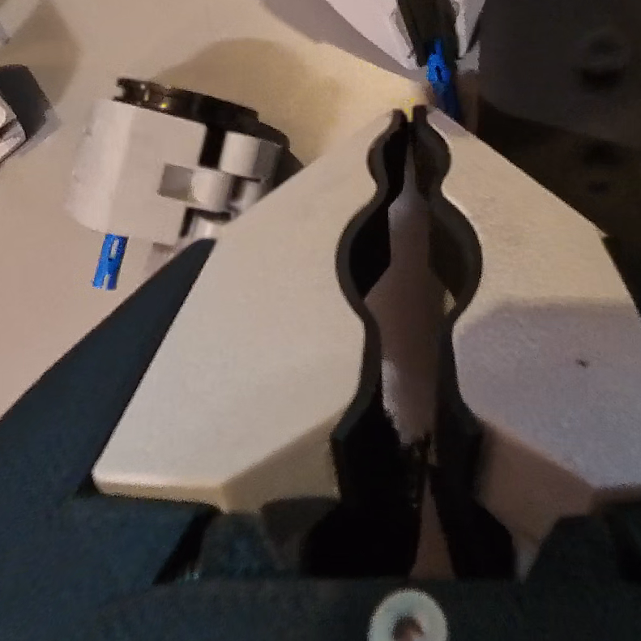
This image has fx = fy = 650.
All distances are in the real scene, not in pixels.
Next, the distance between the spot at (579,387) and the spot at (377,32).
88 mm.
How far back from the lens is the spot at (377,32)?
126 mm.
distance camera the spot at (167,359)
82 mm.
Roughly how far is the spot at (83,22) from the spot at (105,94) in the actual scene?
20 mm.
Is the spot at (579,387) in front of the spot at (105,94), as seen from the camera?
Yes.
